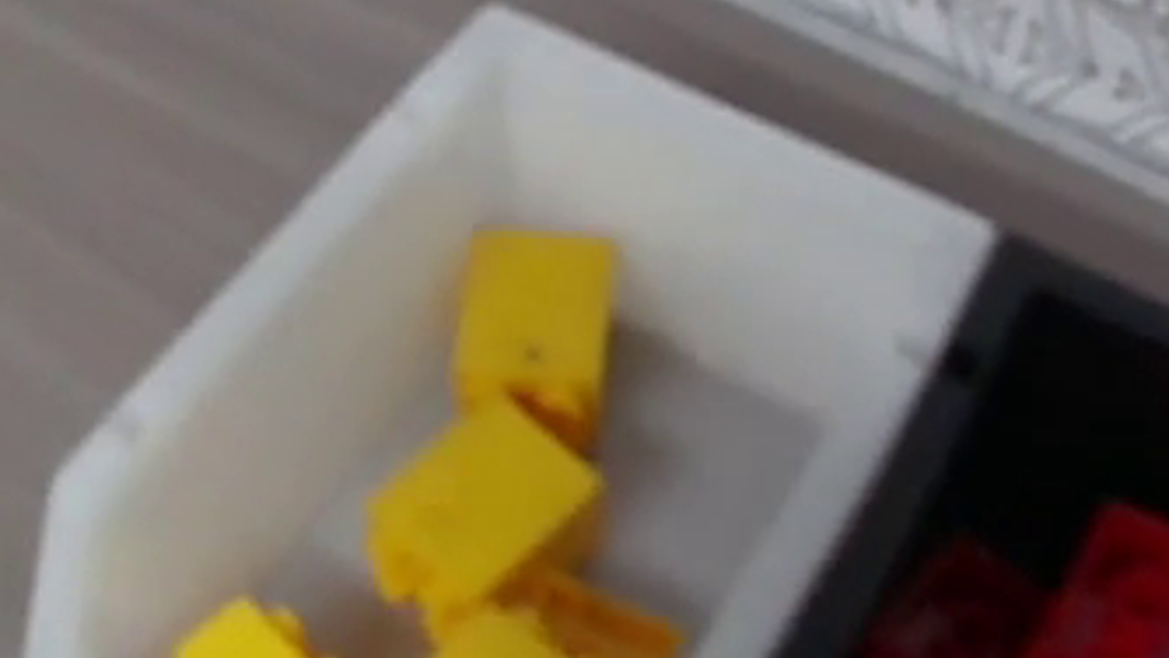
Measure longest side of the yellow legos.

About 49mm, I think.

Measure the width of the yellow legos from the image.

Maybe 35mm.

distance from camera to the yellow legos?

Roughly 282mm from the viewpoint.

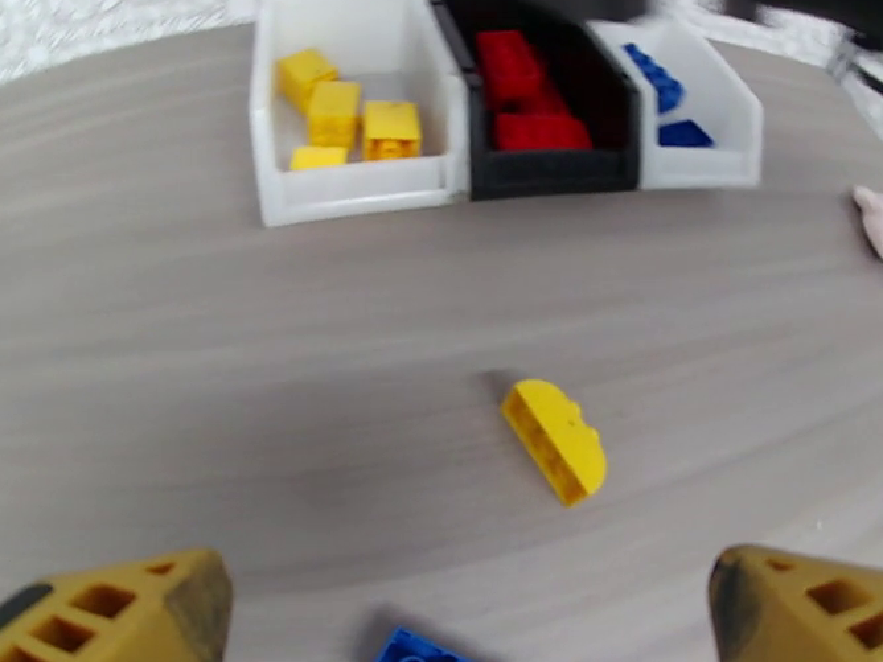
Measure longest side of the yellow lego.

About 64mm, I think.

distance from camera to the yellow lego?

Roughly 252mm from the viewpoint.

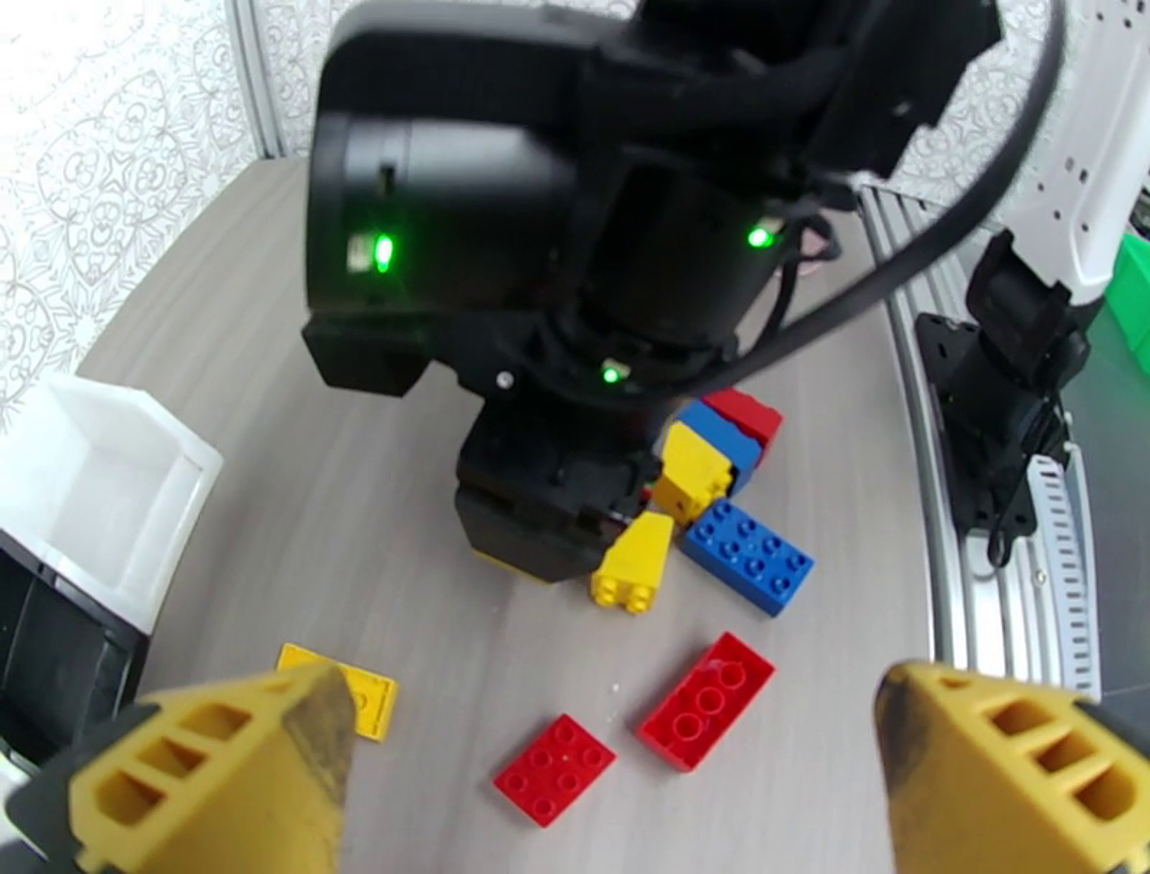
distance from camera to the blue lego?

Roughly 292mm from the viewpoint.

